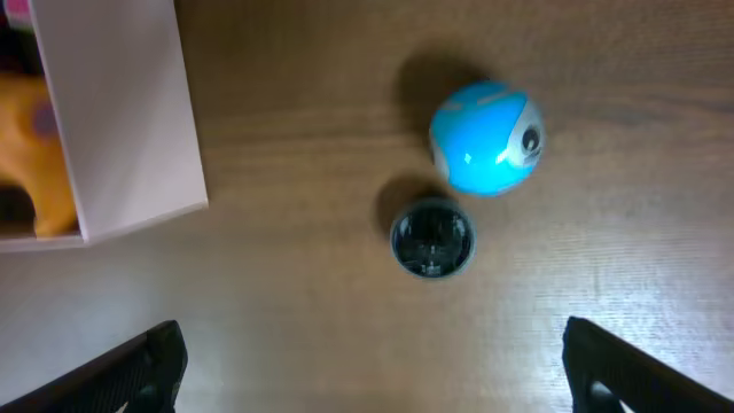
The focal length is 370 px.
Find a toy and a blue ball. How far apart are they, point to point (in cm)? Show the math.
Toy: at (31, 155), depth ≈ 17.4 cm
Blue ball: at (487, 132), depth ≈ 18.2 cm
Gap in the image plane ≈ 21.8 cm
Depth gap = 18.2 - 17.4 = 0.8 cm
Total distance = √(gap in the image plane² + depth gap²) = √(21.8² + 0.8²) = 21.8 cm
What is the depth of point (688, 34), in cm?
21.1
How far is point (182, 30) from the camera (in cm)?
25.0
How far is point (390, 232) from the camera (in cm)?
23.5
